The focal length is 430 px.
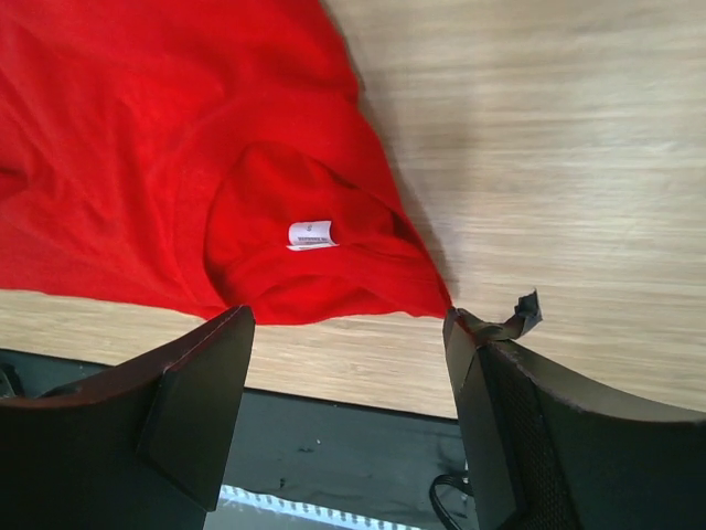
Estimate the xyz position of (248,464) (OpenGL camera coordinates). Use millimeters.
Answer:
(-88, -166, -358)

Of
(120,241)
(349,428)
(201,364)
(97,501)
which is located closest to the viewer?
(97,501)

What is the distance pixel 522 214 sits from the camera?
0.22m

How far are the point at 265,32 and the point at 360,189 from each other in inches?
3.28

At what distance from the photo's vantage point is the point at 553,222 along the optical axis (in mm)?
219

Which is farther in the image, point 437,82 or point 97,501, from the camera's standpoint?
point 437,82

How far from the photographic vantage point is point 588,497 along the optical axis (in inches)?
2.46

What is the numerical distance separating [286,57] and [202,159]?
72mm

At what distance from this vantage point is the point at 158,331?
0.33m

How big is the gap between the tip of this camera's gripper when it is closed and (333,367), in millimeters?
156

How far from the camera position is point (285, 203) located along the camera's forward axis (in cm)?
22.6

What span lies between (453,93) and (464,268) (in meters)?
0.09

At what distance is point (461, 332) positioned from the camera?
0.13m

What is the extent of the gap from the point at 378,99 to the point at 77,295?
0.28 metres

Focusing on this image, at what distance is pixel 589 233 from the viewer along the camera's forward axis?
0.707 feet

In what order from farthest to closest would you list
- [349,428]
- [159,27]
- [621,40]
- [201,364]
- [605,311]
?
[349,428]
[605,311]
[159,27]
[621,40]
[201,364]

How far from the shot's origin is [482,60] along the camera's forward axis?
19.9 centimetres

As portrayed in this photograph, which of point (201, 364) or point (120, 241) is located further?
point (120, 241)

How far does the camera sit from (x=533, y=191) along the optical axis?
0.21 metres

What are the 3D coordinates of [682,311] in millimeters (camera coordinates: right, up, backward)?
(167, -24, -218)

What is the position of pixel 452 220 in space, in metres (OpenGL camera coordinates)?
(0.053, 0.024, -0.233)

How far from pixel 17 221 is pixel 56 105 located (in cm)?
10.0

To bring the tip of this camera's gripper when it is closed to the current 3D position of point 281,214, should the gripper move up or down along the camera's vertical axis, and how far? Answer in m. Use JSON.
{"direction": "up", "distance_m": 0.044}

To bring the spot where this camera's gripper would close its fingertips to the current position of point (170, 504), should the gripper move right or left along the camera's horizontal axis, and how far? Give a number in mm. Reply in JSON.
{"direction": "left", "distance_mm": 34}

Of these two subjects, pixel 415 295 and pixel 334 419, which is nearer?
pixel 415 295

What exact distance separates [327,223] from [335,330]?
0.10m

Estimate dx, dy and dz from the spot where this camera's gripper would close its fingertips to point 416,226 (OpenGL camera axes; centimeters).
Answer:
(3.7, 3.9, -9.0)
